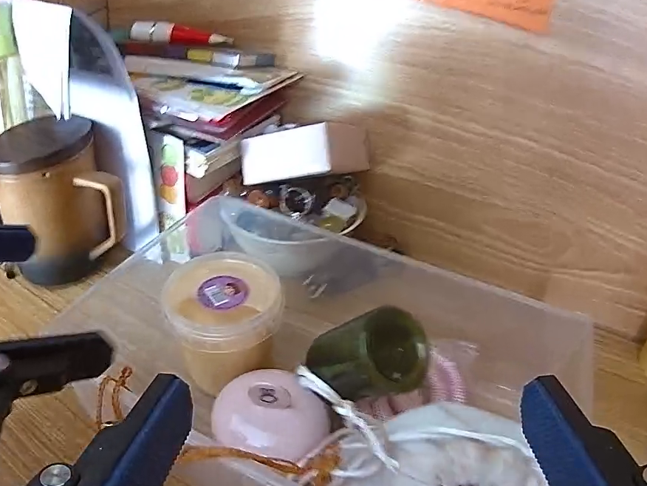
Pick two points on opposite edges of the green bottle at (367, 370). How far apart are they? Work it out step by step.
True size ≈ 3.8 cm
Edges: (351, 319), (377, 399)
Apparent size = √((377 − 351)² + (399 − 319)²) = 84 px
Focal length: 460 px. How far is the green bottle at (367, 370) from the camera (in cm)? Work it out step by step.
Depth = focal length × true size ÷ apparent size = 460 × 3.8 ÷ 84 = 20.8 cm
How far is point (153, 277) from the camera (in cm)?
25.9
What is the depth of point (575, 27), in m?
0.249
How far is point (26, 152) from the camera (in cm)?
24.9
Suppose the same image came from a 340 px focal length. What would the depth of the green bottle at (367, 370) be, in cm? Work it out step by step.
Depth = focal length × true size ÷ apparent size = 340 × 3.8 ÷ 84 = 15.4 cm
